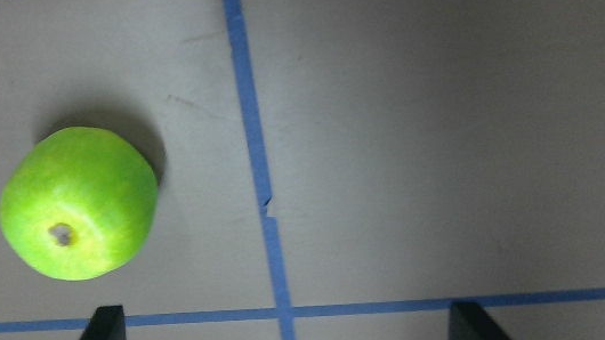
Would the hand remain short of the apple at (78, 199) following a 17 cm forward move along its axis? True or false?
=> False.
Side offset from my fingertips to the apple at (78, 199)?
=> Left 0.092 m.
